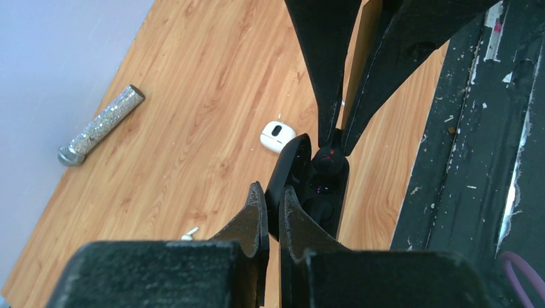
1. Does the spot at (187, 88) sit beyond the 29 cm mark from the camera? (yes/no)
yes
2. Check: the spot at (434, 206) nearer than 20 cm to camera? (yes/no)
no
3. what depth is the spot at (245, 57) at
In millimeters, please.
The spot at (245, 57) sits about 527 mm away.
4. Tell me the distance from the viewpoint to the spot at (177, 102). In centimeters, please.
The spot at (177, 102) sits about 56 cm away.
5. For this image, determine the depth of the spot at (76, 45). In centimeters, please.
That's 61 cm.
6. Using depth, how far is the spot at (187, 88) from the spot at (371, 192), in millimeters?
It's about 412 mm.
